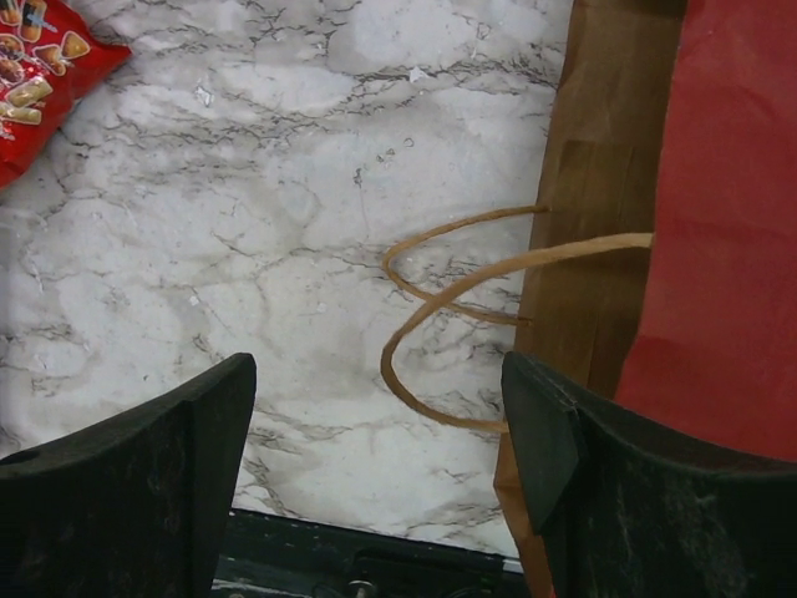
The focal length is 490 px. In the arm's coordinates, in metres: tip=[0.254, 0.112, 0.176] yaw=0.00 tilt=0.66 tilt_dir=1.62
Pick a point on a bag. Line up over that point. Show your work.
Bag: at (54, 61)
Where the gripper would land: (394, 273)
Gap right in the image ≈ -0.171 m
Gap up in the image ≈ 0.114 m
Image right, in the arm's axes = (cos(yaw), sin(yaw)) = (cos(0.00), sin(0.00)) = (1.000, 0.000)
Image up, in the arm's axes = (-sin(yaw), cos(yaw)) = (0.000, 1.000)
Move = gap right * image right + gap up * image up = -0.171 * (1.000, 0.000) + 0.114 * (0.000, 1.000) = (-0.171, 0.114) m
New position = tip + move = (0.254, 0.112) + (-0.171, 0.114) = (0.083, 0.226) m
Distance to move = sqrt((-0.171)^2 + 0.114^2) = 0.206 m
Lined up to begin with (within 0.02 m)? 0.206 >= 0.02, so no
